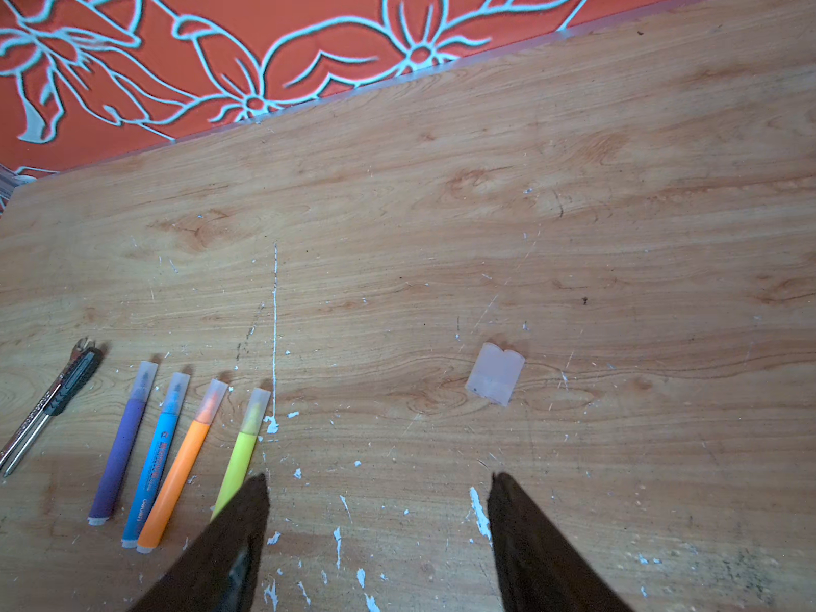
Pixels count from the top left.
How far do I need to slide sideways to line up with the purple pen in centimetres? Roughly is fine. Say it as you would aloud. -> Twenty-four centimetres to the left
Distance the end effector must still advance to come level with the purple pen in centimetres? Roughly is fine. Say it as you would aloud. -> Sixteen centimetres
